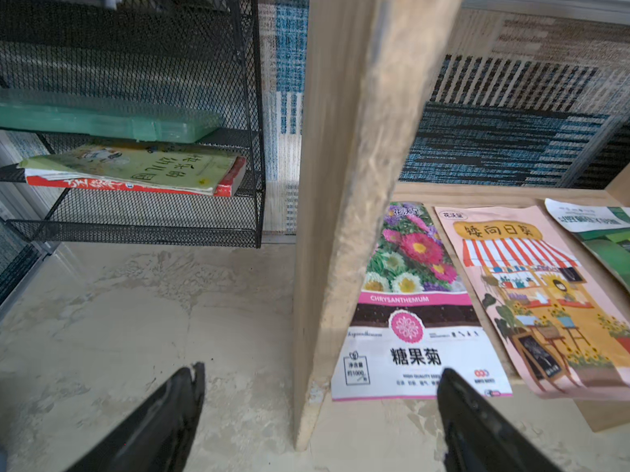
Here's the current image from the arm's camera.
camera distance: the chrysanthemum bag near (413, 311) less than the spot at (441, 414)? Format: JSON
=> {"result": false}
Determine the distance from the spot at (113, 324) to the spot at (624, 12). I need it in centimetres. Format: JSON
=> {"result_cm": 74.7}
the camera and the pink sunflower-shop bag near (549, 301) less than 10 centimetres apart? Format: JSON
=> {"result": false}
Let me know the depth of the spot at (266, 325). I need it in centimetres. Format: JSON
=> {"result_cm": 41.6}
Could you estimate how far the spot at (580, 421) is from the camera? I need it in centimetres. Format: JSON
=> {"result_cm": 36.1}
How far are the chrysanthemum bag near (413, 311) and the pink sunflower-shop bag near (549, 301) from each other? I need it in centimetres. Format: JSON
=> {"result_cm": 11.2}
